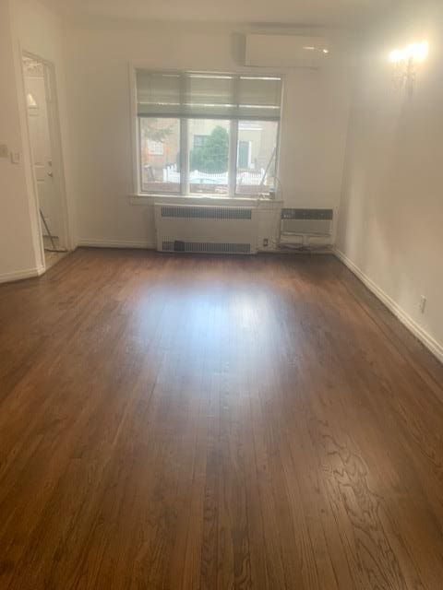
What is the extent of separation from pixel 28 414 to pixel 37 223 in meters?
2.78

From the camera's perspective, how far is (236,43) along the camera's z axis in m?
5.07

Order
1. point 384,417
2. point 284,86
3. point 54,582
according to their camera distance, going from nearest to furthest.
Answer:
point 54,582, point 384,417, point 284,86

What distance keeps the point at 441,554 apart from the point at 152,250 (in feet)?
15.7

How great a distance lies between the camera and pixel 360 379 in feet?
9.21

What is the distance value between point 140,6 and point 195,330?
3302mm

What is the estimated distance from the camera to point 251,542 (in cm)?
163

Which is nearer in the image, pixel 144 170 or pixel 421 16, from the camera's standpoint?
pixel 421 16

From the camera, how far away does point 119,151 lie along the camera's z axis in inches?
217

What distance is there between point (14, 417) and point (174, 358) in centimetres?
106

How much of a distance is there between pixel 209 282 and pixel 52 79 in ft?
9.54

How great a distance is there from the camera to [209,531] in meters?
1.67

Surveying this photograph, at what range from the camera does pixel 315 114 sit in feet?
17.7

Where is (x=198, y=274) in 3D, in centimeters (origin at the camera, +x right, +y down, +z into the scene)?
(-25, -23, 491)

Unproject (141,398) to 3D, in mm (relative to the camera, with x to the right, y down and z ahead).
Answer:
(-458, 596, 2525)

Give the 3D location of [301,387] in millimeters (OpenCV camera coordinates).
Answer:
(488, 567, 2689)

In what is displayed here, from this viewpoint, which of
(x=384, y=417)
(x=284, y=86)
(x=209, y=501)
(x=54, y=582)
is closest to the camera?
(x=54, y=582)

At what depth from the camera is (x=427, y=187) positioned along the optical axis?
3.33 metres

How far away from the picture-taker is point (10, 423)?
2.27m

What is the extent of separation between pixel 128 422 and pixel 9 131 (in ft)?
10.5

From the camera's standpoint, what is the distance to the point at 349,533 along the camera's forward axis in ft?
5.50

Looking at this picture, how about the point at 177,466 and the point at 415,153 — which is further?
the point at 415,153
